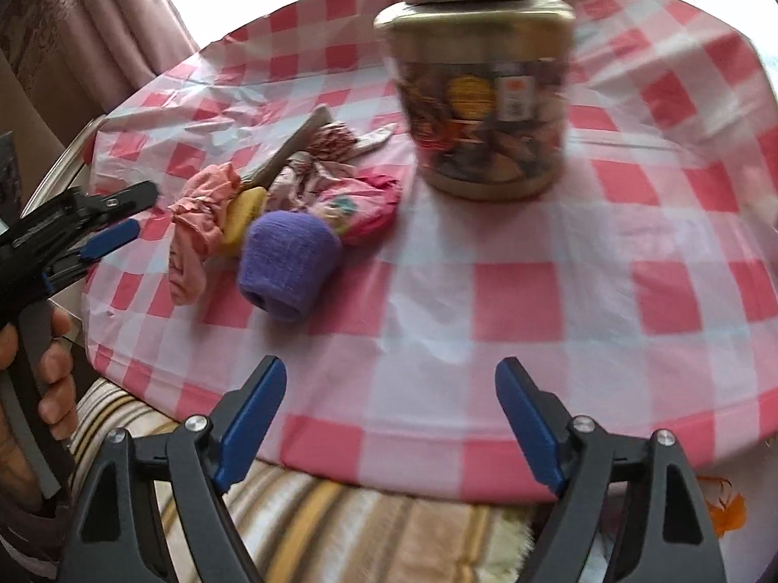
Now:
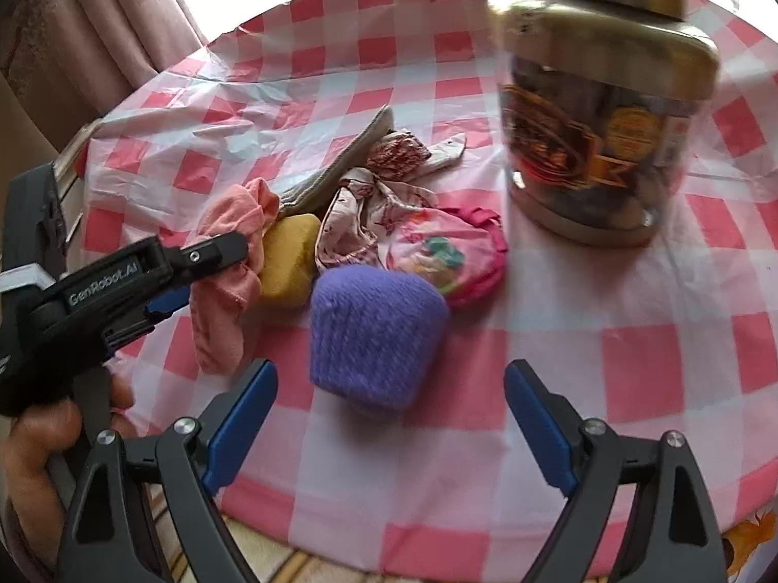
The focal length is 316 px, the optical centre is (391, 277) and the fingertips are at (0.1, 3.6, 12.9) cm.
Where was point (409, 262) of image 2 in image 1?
[319, 213]
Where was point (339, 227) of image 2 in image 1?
[279, 194]
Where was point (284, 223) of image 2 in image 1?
[243, 194]
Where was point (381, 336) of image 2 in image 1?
[280, 251]
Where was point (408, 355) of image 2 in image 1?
[299, 265]
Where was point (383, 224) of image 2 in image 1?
[315, 192]
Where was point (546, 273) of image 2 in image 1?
[434, 221]
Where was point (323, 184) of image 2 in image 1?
[273, 165]
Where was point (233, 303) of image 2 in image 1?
[200, 247]
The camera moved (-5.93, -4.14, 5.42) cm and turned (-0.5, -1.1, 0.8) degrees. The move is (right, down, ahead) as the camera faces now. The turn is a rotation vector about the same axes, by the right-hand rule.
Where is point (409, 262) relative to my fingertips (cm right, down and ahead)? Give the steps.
In image 1: (319, 213)
Lens distortion: small
Without the rotation = (319, 213) rotated by (0.5, 1.1, -0.8) degrees = (324, 211)
Disparity in x = 324 - 409 = -85 px
Pixels from centre = 324 - 391 = -67 px
Depth = (focal length · move right - pixels from centre · move ahead) / disparity = (316 · (-5.93) - (-67) · 5.42) / (-85) = (-1873.88 - (-363.14)) / (-85) = -1510.74 / (-85) = 17.8 cm
Right of the camera = (x - centre x) · depth / focal length = (409 - 391) · 17.8 / 316 = 1.0 cm
Down from the camera = (y - centre y) · depth / focal length = (262 - 277) · 17.8 / 316 = -0.8 cm
From the fingertips = (right, down, depth) - fingertips = (1.0, -0.8, 17.8) - (0.1, 3.6, 12.9) = (0.9, -4.4, 4.9) cm
Would the fingertips close on that exact spot? no
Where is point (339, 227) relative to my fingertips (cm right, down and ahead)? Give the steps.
In image 1: (279, 194)
Lens distortion: too large to triangulate
Estimated depth ≈ 20.3 cm
Right of the camera = (x - centre x) · depth / focal length = (339 - 391) · 20.3 / 316 = -3.3 cm
Down from the camera = (y - centre y) · depth / focal length = (227 - 277) · 20.3 / 316 = -3.2 cm
From the fingertips = (right, down, depth) - fingertips = (-3.3, -3.2, 20.3) - (0.1, 3.6, 12.9) = (-3.4, -6.8, 7.4) cm
Would the fingertips close on that exact spot? no
